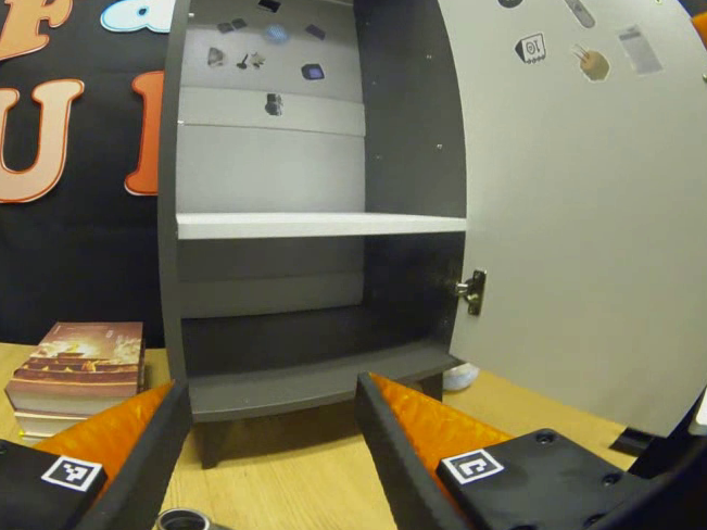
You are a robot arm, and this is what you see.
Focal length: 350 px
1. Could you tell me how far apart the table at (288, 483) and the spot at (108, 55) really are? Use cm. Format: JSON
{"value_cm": 94.1}
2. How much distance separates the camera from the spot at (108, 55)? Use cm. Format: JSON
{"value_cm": 48.5}
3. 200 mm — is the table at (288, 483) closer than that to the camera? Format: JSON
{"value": false}
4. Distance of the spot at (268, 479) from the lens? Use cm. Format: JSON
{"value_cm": 34.9}
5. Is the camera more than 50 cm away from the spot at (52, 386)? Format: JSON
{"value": false}
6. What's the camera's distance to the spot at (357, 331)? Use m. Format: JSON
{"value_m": 0.542}
